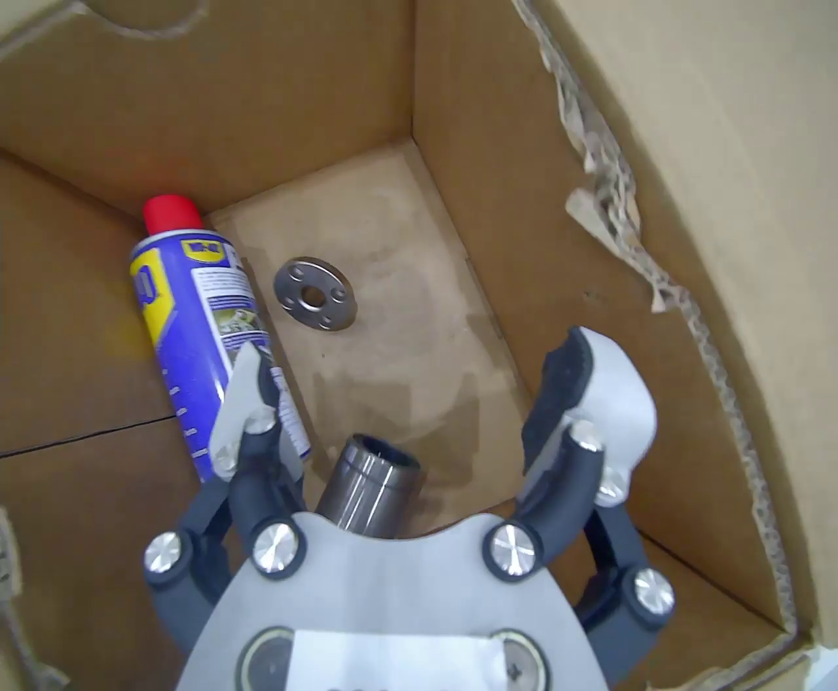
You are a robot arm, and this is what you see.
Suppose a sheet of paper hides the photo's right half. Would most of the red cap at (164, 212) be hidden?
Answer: no
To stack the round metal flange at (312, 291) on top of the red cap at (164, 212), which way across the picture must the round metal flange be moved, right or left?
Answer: left
